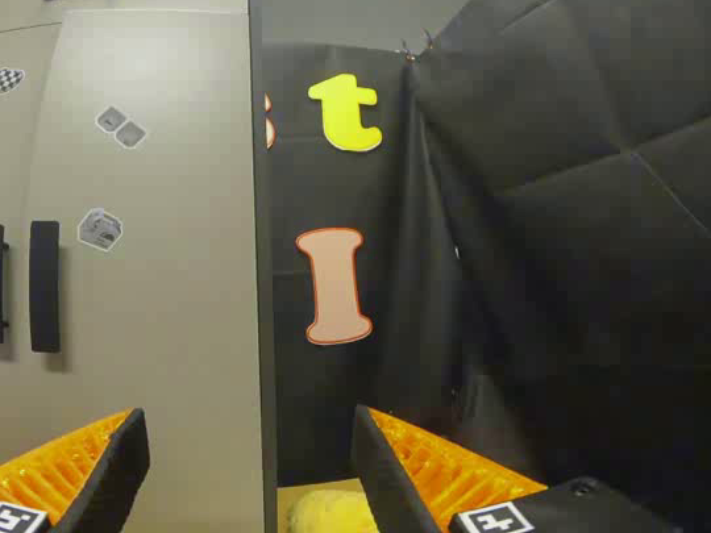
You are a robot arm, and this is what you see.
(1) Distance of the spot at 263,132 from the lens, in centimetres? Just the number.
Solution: 45
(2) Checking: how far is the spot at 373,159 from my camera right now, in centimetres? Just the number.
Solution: 114
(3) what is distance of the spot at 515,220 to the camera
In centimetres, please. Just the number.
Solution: 85
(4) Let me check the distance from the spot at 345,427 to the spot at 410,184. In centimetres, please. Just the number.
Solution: 74
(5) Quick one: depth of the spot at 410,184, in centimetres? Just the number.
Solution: 114
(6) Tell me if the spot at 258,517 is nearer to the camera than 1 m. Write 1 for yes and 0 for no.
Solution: 1
